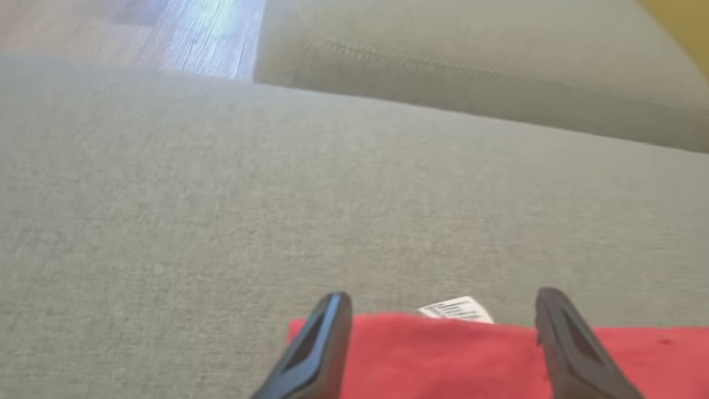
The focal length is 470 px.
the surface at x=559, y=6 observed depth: 0.59m.
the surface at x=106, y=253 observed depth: 0.20m.
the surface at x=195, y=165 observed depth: 0.25m.
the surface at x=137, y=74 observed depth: 0.32m.
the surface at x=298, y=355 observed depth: 0.09m.
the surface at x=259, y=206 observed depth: 0.23m.
